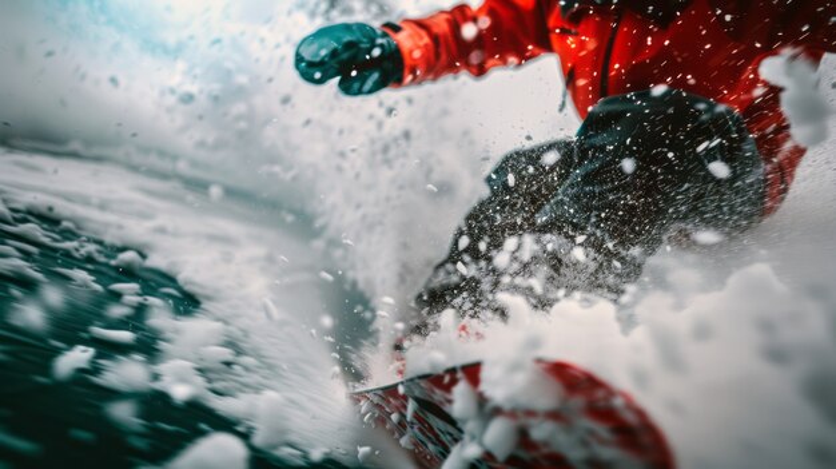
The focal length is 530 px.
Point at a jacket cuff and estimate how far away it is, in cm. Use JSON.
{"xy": [410, 51], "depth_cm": 116.9}
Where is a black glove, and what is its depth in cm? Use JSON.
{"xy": [350, 58], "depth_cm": 112.7}
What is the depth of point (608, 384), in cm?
48.6
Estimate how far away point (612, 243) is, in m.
1.112
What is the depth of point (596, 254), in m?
1.144
